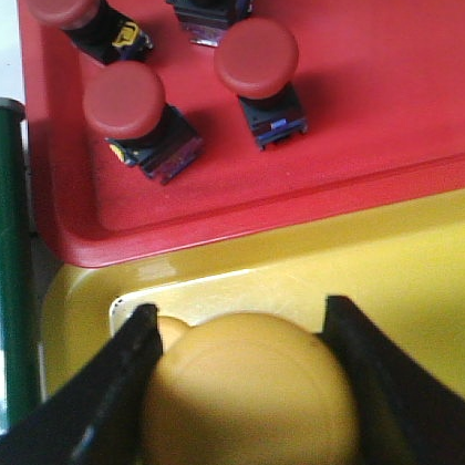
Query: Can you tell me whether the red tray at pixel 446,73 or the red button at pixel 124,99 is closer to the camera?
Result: the red button
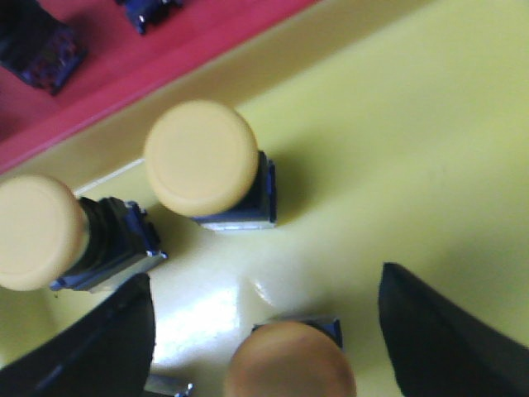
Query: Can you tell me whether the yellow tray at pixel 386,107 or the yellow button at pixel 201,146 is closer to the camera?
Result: the yellow button
